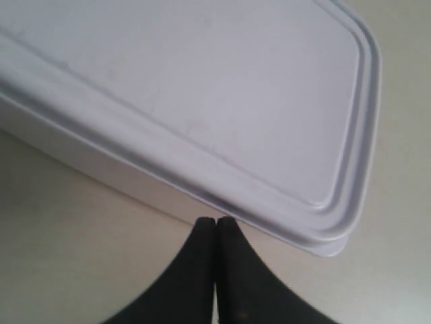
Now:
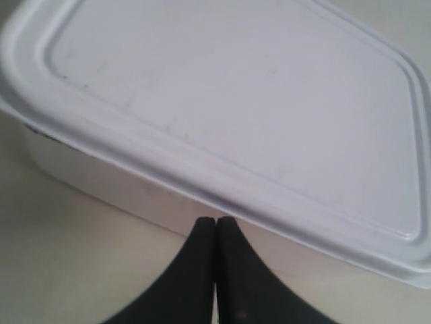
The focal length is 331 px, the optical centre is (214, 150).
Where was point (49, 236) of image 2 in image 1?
out of view
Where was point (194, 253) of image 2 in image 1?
on the gripper
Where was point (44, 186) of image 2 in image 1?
out of view
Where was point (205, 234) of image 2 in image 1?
on the gripper
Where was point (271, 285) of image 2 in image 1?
on the gripper
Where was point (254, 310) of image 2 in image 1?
on the gripper
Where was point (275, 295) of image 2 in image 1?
on the gripper
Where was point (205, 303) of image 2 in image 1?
on the gripper
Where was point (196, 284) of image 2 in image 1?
on the gripper
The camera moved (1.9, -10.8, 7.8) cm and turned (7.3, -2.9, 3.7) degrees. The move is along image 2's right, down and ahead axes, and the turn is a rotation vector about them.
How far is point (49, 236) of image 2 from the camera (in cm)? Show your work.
Same point in image 1: out of view, so can't triangulate
Depth ≈ 14.0 cm
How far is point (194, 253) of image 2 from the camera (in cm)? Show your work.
Same point in image 1: it moves with the camera, so can't triangulate
Depth ≈ 8.9 cm
